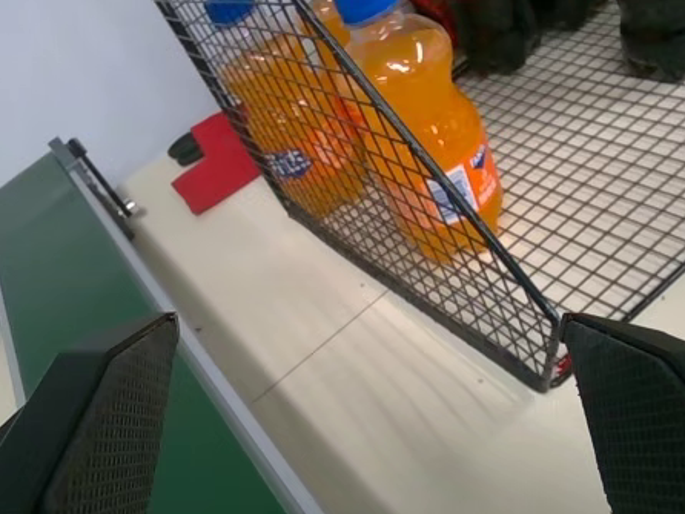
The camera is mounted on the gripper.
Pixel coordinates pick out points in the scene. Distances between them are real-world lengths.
**Question:** How far would I have to move to get from pixel (303, 195) to pixel (280, 85) in a straight line? Answer in a sentence.
**Answer:** The distance is about 3.4 inches.

**Question:** Quick check: how far is pixel (444, 187) from pixel (132, 434)? Tell me briefly.
**Answer:** roughly 6.3 inches

**Question:** What's the range from the camera to pixel (489, 71)? Tell me briefly.
**Answer:** Roughly 18.5 inches.

